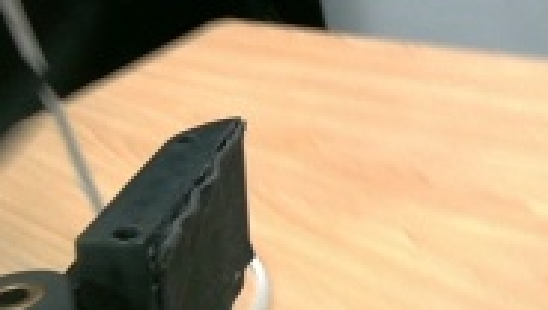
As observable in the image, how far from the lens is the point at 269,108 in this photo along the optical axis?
0.57 metres

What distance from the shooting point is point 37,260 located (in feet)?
1.54

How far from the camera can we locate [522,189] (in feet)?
1.27

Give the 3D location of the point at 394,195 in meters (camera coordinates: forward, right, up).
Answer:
(0.421, 0.080, -0.026)

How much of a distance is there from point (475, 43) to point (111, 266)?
165.5 centimetres

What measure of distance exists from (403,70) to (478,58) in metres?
0.07

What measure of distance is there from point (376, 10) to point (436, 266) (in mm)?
1501

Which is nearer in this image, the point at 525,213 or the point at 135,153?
the point at 525,213

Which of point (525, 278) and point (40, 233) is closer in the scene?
point (525, 278)

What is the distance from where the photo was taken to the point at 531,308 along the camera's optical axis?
1.020ft

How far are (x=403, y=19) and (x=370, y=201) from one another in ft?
4.56

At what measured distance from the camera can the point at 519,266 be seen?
336 millimetres

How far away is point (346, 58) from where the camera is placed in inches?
24.59

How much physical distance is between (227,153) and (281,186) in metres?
0.37

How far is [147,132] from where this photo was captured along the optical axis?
1.947 feet

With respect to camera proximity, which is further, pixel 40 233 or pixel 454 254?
pixel 40 233

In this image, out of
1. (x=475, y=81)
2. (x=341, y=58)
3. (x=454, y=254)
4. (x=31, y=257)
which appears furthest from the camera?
(x=341, y=58)

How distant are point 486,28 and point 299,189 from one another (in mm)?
1275

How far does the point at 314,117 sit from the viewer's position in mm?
539

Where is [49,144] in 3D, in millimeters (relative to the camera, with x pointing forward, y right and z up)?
(625, -196, 11)

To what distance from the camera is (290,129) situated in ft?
1.75

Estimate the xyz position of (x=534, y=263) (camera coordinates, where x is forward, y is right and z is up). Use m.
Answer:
(0.334, 0.140, -0.059)

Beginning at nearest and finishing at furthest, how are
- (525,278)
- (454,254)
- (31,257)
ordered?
(525,278) → (454,254) → (31,257)
